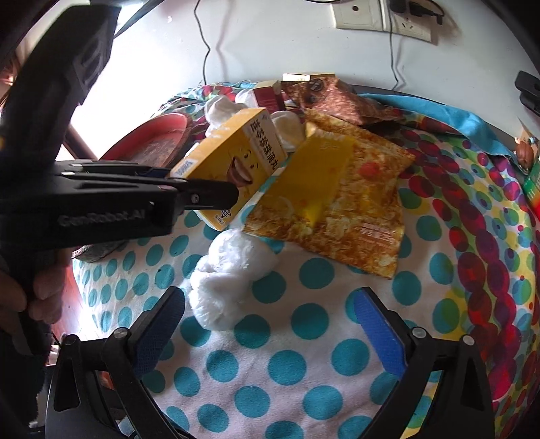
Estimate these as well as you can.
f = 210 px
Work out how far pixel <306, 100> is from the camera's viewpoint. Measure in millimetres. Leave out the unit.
206
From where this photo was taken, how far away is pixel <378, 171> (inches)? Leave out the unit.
4.7
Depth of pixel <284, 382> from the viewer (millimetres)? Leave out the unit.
104
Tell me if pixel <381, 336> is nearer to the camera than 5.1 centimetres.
No.
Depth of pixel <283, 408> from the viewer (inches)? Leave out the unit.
3.7
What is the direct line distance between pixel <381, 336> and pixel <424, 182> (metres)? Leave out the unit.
0.155
